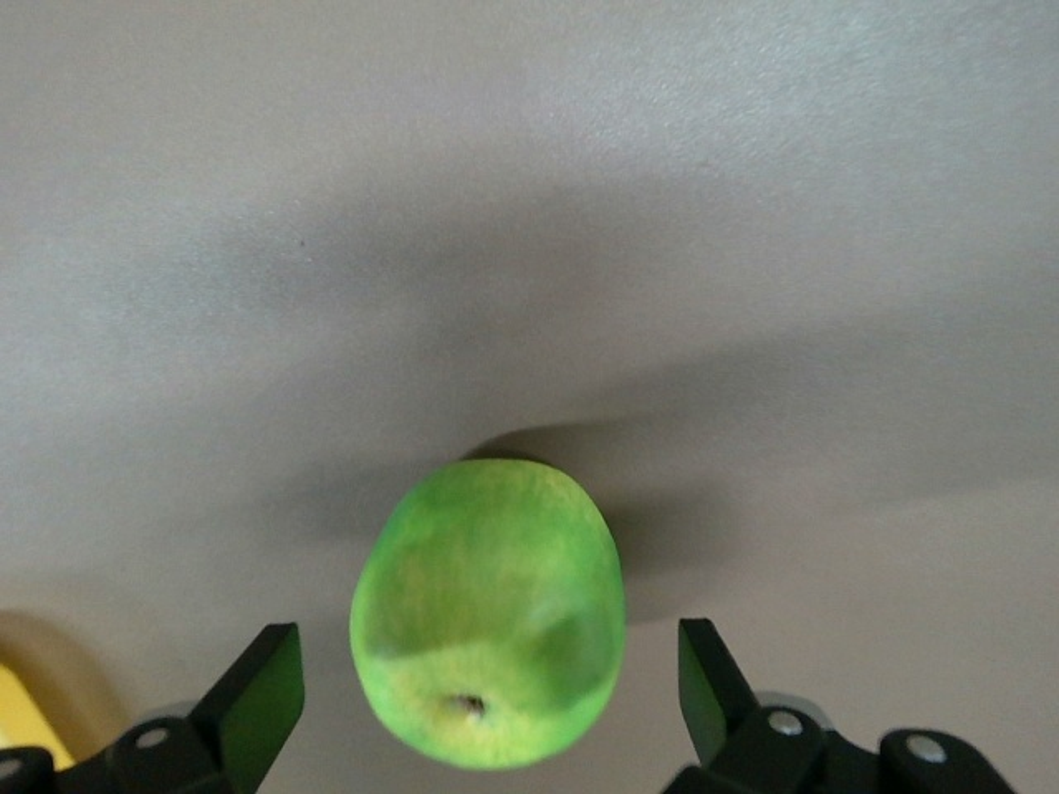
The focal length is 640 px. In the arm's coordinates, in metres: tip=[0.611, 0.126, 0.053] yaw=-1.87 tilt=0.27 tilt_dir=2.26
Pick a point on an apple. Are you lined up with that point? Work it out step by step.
Apple: at (487, 616)
Spot straight below the gripper: (491, 632)
Gap right in the picture ≈ 0.001 m
Gap up in the picture ≈ 0.011 m
Picture right, in the arm's axes = (cos(yaw), sin(yaw)) = (cos(-1.87), sin(-1.87)) = (-0.295, -0.956)
Picture up, in the arm's axes = (-sin(yaw), cos(yaw)) = (0.956, -0.295)
Move = gap right × picture right + gap up × picture up = 0.001 × (-0.295, -0.956) + 0.011 × (0.956, -0.295) = (0.010, -0.004) m
New position = tip + move = (0.611, 0.126) + (0.010, -0.004) = (0.621, 0.122) m
Distance to move = √(0.010² + (-0.004)²) = 0.011 m
Lined up (within 0.02 m)? 0.011 < 0.02, so yes
